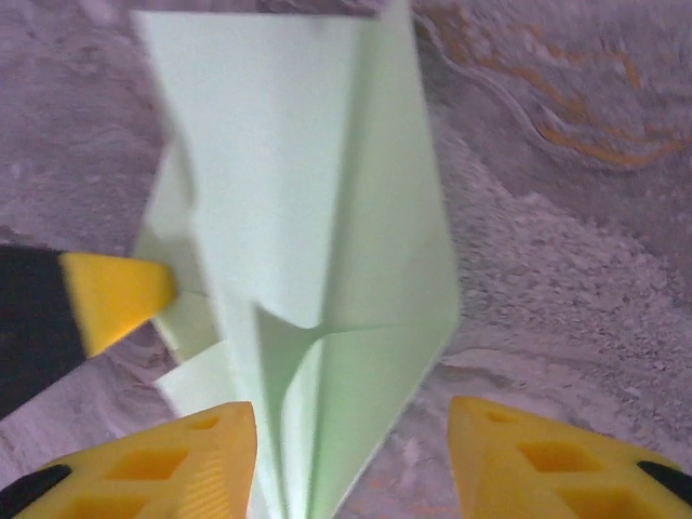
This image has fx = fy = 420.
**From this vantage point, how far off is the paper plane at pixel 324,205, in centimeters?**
It's roughly 15cm from the lens.

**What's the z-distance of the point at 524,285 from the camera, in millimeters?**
123mm from the camera.

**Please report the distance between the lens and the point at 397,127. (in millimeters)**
I'd estimate 140mm.

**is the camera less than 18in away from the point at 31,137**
yes

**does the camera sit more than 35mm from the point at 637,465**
yes

